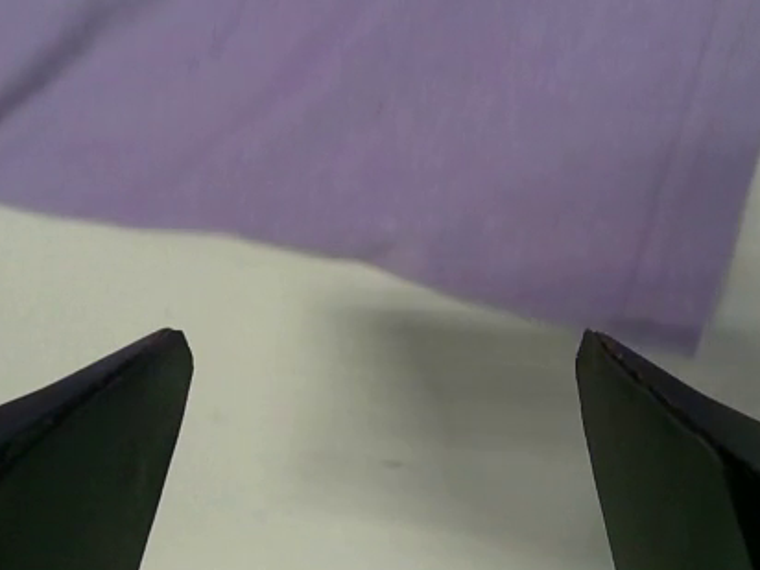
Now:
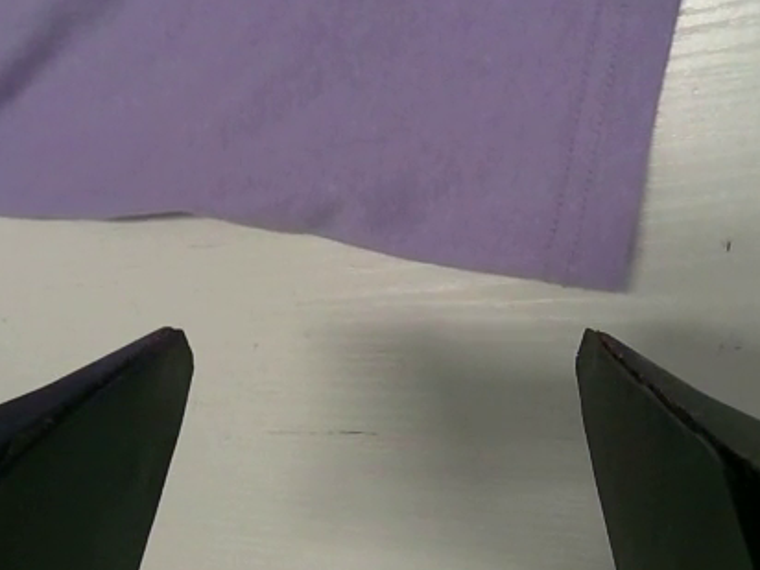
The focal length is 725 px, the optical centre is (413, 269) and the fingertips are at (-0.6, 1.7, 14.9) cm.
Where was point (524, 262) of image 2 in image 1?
[597, 316]
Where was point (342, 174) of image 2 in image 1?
[401, 209]
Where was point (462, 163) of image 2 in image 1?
[534, 207]
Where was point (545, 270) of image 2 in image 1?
[618, 325]
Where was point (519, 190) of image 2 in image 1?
[596, 241]
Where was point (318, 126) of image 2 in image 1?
[377, 154]
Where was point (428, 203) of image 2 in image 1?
[494, 247]
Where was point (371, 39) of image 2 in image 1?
[443, 64]
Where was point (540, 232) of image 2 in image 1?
[617, 286]
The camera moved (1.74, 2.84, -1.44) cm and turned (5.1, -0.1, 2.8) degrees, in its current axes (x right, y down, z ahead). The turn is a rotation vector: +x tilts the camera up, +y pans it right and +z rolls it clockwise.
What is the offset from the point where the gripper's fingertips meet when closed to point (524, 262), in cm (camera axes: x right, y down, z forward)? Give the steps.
Match in image 1: (597, 316)
Lens distortion: small
Without the rotation = (597, 316) rotated by (-5.1, 0.1, -2.8) degrees = (604, 372)
Parallax in y = 372 − 262 = 110 px
Pixels from centre = 372 − 269 = 103 px
Depth = (focal length × move down − pixels from centre × move ahead) / parallax = (725 × 2.84 − 103 × (-1.44)) / 110 = (2059 − (-148.32)) / 110 = 2207.32 / 110 = 20.1 cm
Right of the camera = (x − centre x) × depth / focal length = (524 − 413) × 20.1 / 725 = 3.1 cm
Down from the camera = (y − centre y) × depth / focal length = (262 − 269) × 20.1 / 725 = -0.2 cm
From the fingertips = (right, down, depth) − fingertips = (3.1, -0.2, 20.1) − (-0.6, 1.7, 14.9) = (3.7, -1.9, 5.2) cm
Between the fingers? no
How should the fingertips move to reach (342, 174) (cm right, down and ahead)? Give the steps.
Match in image 1: (401, 209)
Lens distortion: small
Without the rotation = (401, 209) rotated by (-5.1, 0.1, -2.8) degrees = (401, 274)
Parallax in y = 274 − 174 = 100 px
Pixels from centre = 274 − 269 = 5 px
Depth = (focal length × move down − pixels from centre × move ahead) / parallax = (725 × 2.84 − 5 × (-1.44)) / 100 = (2059 − (-7.2)) / 100 = 2066.2 / 100 = 20.7 cm
Right of the camera = (x − centre x) × depth / focal length = (342 − 413) × 20.7 / 725 = -2.0 cm
Down from the camera = (y − centre y) × depth / focal length = (174 − 269) × 20.7 / 725 = -2.7 cm
From the fingertips = (right, down, depth) − fingertips = (-2.0, -2.7, 20.7) − (-0.6, 1.7, 14.9) = (-1.4, -4.4, 5.8) cm
Between the fingers? no
